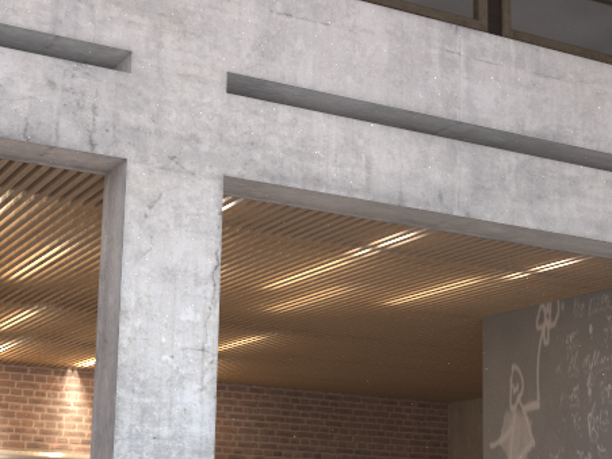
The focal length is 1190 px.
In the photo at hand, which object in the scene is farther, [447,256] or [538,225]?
[447,256]

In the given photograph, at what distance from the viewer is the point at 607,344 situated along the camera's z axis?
8.63 metres

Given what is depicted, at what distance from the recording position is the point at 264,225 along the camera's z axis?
7098 mm

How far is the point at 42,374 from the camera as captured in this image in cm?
1344

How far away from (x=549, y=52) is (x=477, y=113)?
2.37ft

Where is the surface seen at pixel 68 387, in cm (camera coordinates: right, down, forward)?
(-276, 184, 1355)

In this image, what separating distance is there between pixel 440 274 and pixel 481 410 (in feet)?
24.9

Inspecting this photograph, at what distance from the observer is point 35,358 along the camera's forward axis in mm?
12790

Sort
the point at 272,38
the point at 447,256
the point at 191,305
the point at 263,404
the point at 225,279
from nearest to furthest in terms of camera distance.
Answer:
the point at 191,305
the point at 272,38
the point at 447,256
the point at 225,279
the point at 263,404

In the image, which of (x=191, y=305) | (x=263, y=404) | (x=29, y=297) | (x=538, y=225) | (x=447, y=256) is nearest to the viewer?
(x=191, y=305)

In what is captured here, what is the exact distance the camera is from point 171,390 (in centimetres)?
571

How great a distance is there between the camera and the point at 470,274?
8.28 metres

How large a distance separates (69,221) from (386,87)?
2.02 meters

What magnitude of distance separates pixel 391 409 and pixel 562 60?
8947mm

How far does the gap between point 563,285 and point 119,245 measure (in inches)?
155

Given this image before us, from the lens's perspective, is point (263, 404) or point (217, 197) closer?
point (217, 197)

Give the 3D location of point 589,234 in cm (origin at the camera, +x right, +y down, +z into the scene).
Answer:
(169, 4, 725)

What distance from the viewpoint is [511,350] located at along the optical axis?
31.3ft

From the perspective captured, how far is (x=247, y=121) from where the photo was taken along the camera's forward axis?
6.24 metres

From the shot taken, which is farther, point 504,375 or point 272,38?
point 504,375

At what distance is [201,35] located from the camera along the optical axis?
6210 mm

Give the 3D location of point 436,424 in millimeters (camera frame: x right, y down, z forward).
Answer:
(1760, 2636, 15986)

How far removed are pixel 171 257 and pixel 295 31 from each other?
1.49 meters
